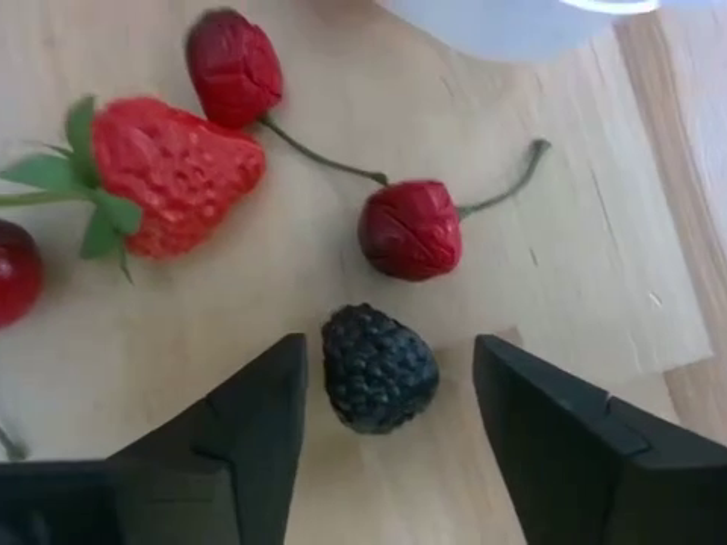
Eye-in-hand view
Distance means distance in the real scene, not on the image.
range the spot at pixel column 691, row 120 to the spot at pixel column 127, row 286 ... 143 mm
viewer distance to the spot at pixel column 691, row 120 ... 122 mm
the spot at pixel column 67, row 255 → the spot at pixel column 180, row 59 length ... 54 mm
